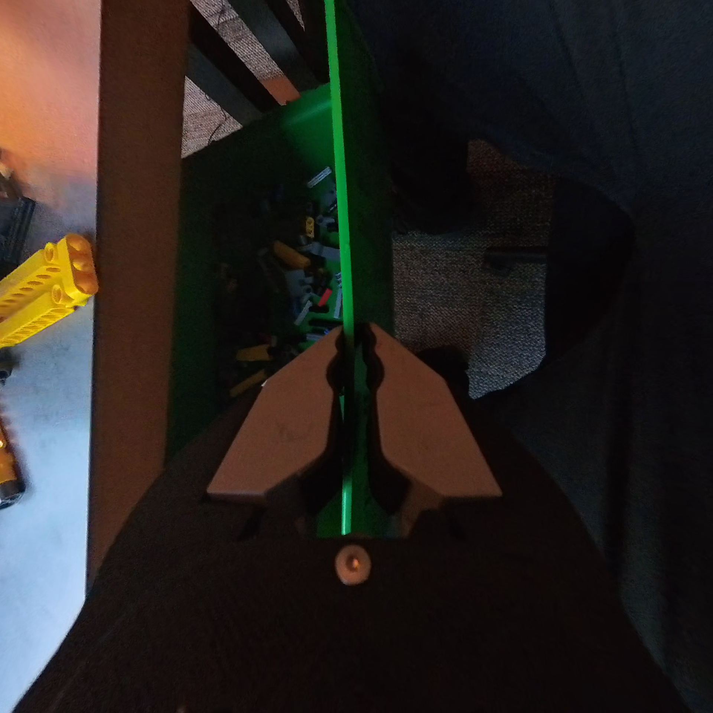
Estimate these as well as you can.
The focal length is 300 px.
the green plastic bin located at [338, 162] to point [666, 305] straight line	16.7 centimeters
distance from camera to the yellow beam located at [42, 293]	12.4 centimeters
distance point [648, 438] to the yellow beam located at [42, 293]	27.9 centimeters
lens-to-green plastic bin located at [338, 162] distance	12.1 centimeters
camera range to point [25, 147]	13.0 centimeters
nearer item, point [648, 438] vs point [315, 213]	point [648, 438]
